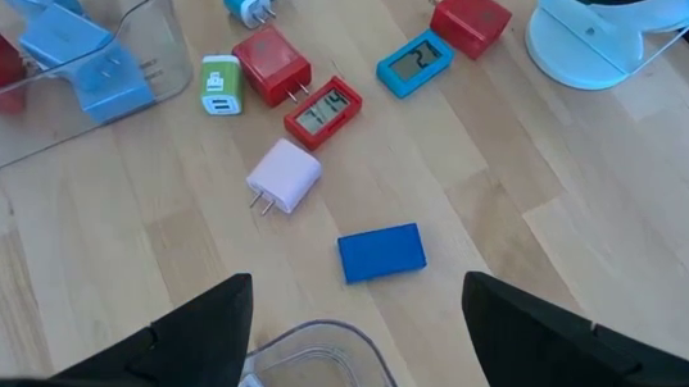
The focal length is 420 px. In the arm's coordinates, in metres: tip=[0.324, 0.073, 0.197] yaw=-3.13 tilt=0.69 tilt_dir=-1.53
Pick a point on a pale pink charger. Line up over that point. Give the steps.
Pale pink charger: pixel (285, 176)
Going straight down, the gripper lands at: (346, 336)
Offset right in the picture ≈ -0.046 m
Offset up in the picture ≈ 0.120 m
Picture right, in the arm's axes = (cos(yaw), sin(yaw)) = (cos(-3.13), sin(-3.13)) = (-1.000, -0.012)
Picture up, in the arm's axes = (-sin(yaw), cos(yaw)) = (0.012, -1.000)
Move = offset right × picture right + offset up × picture up = -0.046 × (-1.000, -0.012) + 0.120 × (0.012, -1.000) = (0.047, -0.119) m
Goal = tip + move = (0.324, 0.073) + (0.047, -0.119) = (0.371, -0.046) m
Length of the move = √(0.047² + (-0.119)²) = 0.128 m
Already lined up (within 0.02 m)? 0.128 ≥ 0.02, so no
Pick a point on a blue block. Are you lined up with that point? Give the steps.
Blue block: pixel (381, 253)
Going straight down, the gripper lands at: (346, 336)
Offset right in the picture ≈ 0.028 m
Offset up in the picture ≈ 0.061 m
Picture right, in the arm's axes = (cos(yaw), sin(yaw)) = (cos(-3.13), sin(-3.13)) = (-1.000, -0.012)
Picture up, in the arm's axes = (-sin(yaw), cos(yaw)) = (0.012, -1.000)
Move = offset right × picture right + offset up × picture up = 0.028 × (-1.000, -0.012) + 0.061 × (0.012, -1.000) = (-0.027, -0.061) m
Goal = tip + move = (0.324, 0.073) + (-0.027, -0.061) = (0.297, 0.012) m
Length of the move = √((-0.027)² + (-0.061)²) = 0.067 m
Lined up (within 0.02 m)? 0.067 ≥ 0.02, so no
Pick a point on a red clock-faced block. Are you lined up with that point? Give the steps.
Red clock-faced block: pixel (323, 113)
Going straight down, the gripper lands at: (346, 336)
Offset right in the picture ≈ -0.016 m
Offset up in the picture ≈ 0.184 m
Picture right, in the arm's axes = (cos(yaw), sin(yaw)) = (cos(-3.13), sin(-3.13)) = (-1.000, -0.012)
Picture up, in the arm's axes = (-sin(yaw), cos(yaw)) = (0.012, -1.000)
Move = offset right × picture right + offset up × picture up = -0.016 × (-1.000, -0.012) + 0.184 × (0.012, -1.000) = (0.018, -0.184) m
Goal = tip + move = (0.324, 0.073) + (0.018, -0.184) = (0.342, -0.111) m
Length of the move = √(0.018² + (-0.184)²) = 0.185 m
Lined up (within 0.02 m)? 0.185 ≥ 0.02, so no
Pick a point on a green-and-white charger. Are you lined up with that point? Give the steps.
Green-and-white charger: pixel (221, 86)
Going straight down, the gripper lands at: (346, 336)
Offset right in the picture ≈ -0.100 m
Offset up in the picture ≈ 0.197 m
Picture right, in the arm's axes = (cos(yaw), sin(yaw)) = (cos(-3.13), sin(-3.13)) = (-1.000, -0.012)
Picture up, in the arm's axes = (-sin(yaw), cos(yaw)) = (0.012, -1.000)
Move = offset right × picture right + offset up × picture up = -0.100 × (-1.000, -0.012) + 0.197 × (0.012, -1.000) = (0.102, -0.196) m
Goal = tip + move = (0.324, 0.073) + (0.102, -0.196) = (0.426, -0.123) m
Length of the move = √(0.102² + (-0.196)²) = 0.221 m
Lined up (within 0.02 m)? 0.221 ≥ 0.02, so no
